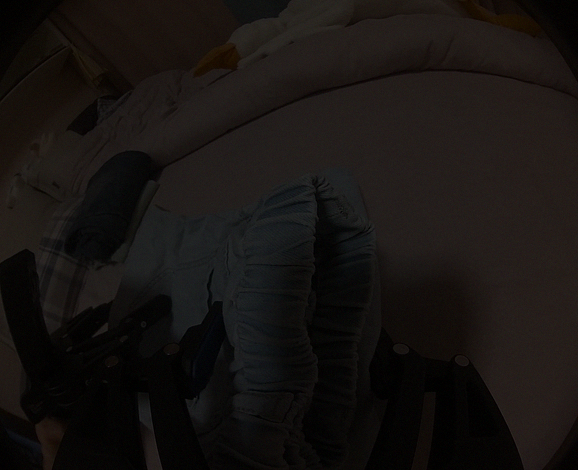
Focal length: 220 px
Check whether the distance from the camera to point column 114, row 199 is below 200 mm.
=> Nope.
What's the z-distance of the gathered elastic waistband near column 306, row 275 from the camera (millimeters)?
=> 69 mm.
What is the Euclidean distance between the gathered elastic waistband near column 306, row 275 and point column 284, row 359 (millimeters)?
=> 28 mm.
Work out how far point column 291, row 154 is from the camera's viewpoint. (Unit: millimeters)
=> 198 mm.
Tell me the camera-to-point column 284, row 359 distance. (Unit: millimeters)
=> 62 mm.
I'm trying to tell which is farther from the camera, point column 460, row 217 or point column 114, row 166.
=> Point column 114, row 166.
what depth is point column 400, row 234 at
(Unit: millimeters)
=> 117 mm.
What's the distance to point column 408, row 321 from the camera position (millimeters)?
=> 94 mm.
